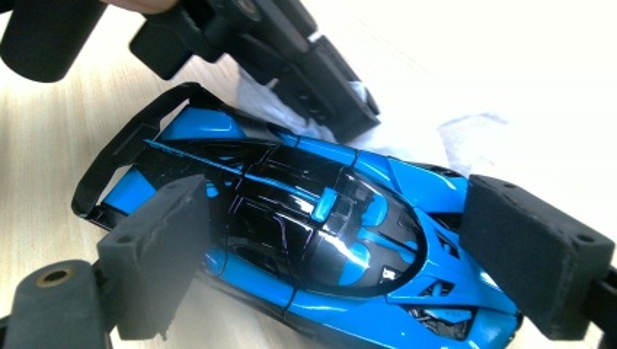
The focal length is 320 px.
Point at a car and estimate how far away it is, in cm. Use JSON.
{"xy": [335, 250], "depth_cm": 9.3}
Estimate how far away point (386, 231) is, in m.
0.098
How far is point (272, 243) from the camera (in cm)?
9.3
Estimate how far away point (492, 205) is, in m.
0.075
